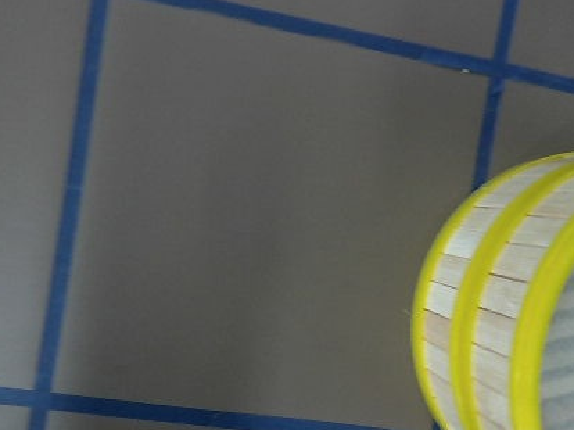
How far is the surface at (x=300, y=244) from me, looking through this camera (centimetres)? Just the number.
38.7
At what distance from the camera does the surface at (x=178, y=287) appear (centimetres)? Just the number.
37.4
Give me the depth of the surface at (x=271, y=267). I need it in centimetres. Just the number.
38.4
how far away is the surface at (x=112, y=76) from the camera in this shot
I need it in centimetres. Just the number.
36.4
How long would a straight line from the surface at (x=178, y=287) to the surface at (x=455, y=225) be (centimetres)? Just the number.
16.7
